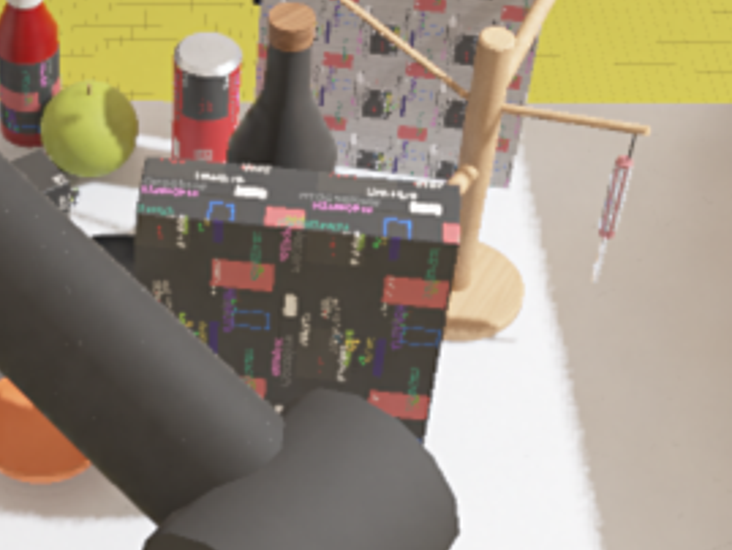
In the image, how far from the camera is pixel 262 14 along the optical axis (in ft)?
4.751

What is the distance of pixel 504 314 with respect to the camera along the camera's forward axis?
4.689 feet

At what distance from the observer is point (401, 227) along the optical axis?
3.739 ft

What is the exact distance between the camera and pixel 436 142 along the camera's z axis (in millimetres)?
1521

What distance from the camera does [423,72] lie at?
1472 mm

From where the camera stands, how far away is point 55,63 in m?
1.494

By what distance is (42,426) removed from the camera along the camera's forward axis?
1.322 meters

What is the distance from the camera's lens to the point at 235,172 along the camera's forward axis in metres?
1.162

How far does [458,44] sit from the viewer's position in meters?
1.450
